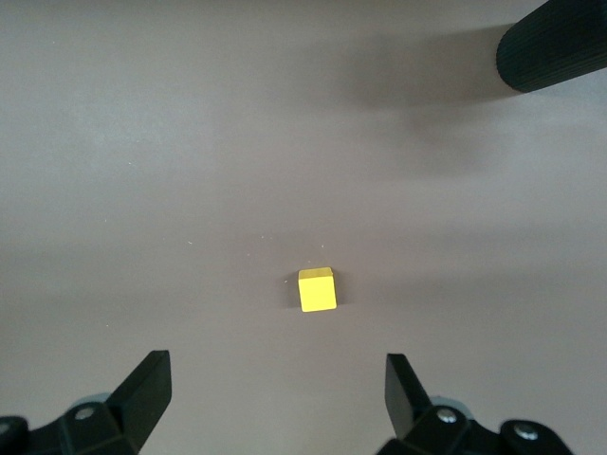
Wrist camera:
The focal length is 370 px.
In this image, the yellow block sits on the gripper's right.
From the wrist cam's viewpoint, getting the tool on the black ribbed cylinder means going up.
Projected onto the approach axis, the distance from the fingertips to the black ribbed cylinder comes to 24 cm.
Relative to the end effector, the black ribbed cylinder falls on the right.
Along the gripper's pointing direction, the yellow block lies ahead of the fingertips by 35 cm.
